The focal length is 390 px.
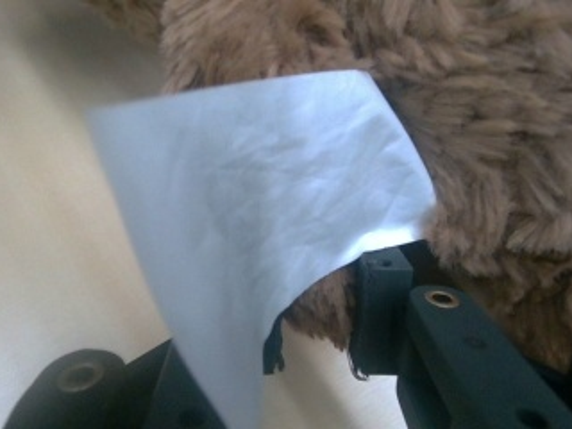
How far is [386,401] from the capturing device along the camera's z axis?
0.120 meters

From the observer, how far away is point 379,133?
89 millimetres

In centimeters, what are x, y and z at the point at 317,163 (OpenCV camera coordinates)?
(0.7, -1.1, 8.6)

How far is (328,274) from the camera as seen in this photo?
8.2 centimetres

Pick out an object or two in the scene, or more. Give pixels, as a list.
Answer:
- white tag (251,215)

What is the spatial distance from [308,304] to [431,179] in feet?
0.129

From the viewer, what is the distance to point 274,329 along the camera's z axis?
0.079m

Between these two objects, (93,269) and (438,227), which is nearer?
(438,227)

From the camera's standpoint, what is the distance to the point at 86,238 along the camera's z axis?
13.9cm

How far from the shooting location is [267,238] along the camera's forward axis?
0.083 metres

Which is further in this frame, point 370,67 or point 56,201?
point 56,201

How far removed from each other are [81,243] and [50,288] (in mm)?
18

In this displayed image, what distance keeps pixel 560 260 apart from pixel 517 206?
1.3cm

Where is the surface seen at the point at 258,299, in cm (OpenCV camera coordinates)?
(-0.6, 1.8, 8.0)

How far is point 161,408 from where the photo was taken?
2.08 inches

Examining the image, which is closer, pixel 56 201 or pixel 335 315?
pixel 335 315

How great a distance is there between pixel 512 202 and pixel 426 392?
1.71 inches

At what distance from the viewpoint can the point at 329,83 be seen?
88mm
